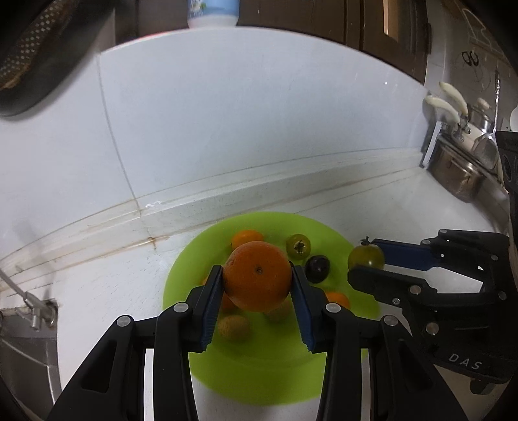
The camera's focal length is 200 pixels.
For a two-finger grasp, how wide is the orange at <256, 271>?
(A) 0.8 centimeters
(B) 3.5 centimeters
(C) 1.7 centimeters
(B)
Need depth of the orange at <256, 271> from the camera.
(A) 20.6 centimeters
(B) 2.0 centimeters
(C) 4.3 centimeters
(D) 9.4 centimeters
(D)
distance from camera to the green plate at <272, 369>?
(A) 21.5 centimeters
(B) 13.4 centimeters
(B)
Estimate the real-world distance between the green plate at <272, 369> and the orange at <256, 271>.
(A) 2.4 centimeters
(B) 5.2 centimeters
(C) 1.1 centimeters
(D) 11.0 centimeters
(D)
